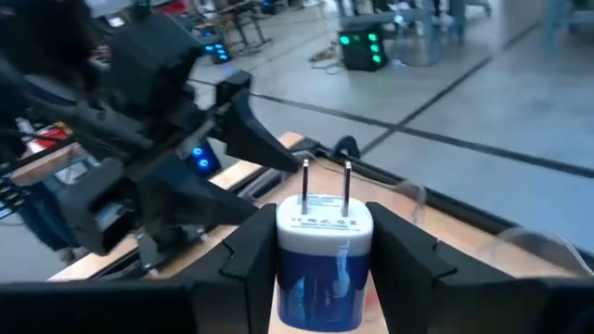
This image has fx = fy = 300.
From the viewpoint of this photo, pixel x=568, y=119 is 184.1 cm away.
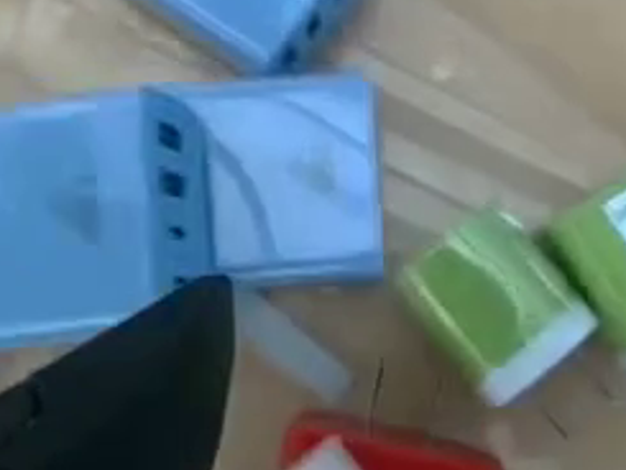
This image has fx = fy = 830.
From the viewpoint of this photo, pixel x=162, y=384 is 8.3 cm away.
